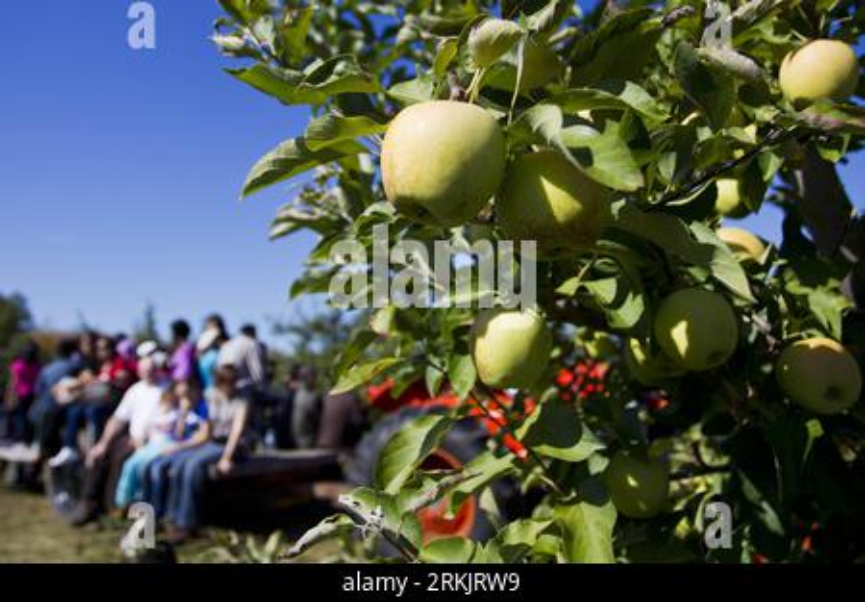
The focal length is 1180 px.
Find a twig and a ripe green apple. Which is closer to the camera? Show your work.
Twig: pixel (729, 164), depth ≈ 84.1 cm
Ripe green apple: pixel (443, 162), depth ≈ 71.0 cm
Depths: 71.0 < 84.1
Closer to the camera: ripe green apple
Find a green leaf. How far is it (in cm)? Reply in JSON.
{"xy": [308, 81], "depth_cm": 78.5}
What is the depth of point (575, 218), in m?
0.741
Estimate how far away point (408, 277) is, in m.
1.040
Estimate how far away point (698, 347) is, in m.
0.860
